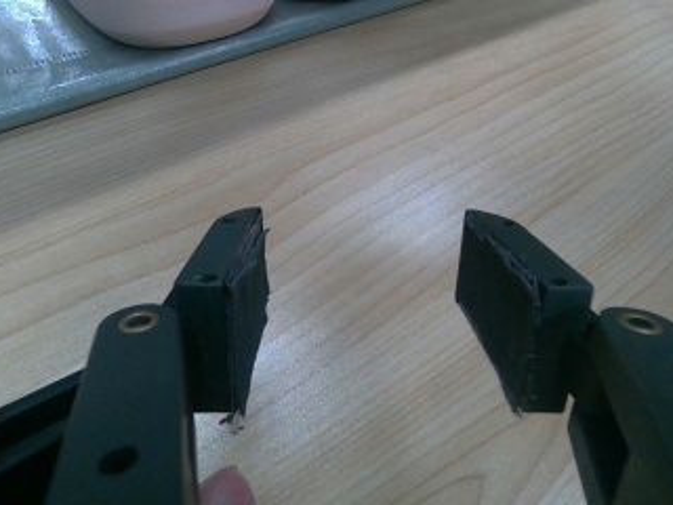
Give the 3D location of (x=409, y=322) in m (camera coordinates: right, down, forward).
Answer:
(0.026, 0.025, 0.163)

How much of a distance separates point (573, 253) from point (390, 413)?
108 mm

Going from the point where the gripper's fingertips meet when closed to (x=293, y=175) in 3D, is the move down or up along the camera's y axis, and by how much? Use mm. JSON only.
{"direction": "up", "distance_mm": 27}

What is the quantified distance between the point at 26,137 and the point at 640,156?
0.281 metres

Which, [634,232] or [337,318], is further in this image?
[634,232]

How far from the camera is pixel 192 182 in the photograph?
0.177m

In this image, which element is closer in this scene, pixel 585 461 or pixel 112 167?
pixel 585 461

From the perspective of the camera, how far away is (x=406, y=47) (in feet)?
0.804

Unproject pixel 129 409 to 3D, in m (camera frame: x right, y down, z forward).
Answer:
(-0.026, 0.020, 0.058)

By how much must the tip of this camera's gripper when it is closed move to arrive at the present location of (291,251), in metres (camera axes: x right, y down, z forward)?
(-0.021, 0.004, 0.061)

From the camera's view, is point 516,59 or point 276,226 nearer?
point 276,226

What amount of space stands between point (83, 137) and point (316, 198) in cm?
9.5

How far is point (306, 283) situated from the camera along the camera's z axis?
164 mm

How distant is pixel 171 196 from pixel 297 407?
3.57 inches

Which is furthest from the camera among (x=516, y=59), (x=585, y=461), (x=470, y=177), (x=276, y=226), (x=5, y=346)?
(x=516, y=59)

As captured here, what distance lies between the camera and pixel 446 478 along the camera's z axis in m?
0.139

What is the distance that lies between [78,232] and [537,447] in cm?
17.1

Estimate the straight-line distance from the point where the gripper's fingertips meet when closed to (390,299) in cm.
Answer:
6.4

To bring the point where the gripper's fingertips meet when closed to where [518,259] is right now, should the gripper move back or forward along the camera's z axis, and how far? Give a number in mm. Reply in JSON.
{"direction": "back", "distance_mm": 23}

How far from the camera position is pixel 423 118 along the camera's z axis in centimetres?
21.8

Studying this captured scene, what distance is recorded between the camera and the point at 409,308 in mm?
166

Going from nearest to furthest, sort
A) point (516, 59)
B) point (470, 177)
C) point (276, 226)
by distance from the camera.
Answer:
point (276, 226)
point (470, 177)
point (516, 59)

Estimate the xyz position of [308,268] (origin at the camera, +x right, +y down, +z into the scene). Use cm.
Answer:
(-1.0, 0.6, 16.7)

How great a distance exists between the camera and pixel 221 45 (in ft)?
0.683

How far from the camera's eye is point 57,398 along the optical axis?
2.71 inches

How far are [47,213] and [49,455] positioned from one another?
0.121 meters

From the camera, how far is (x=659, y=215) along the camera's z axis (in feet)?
0.700
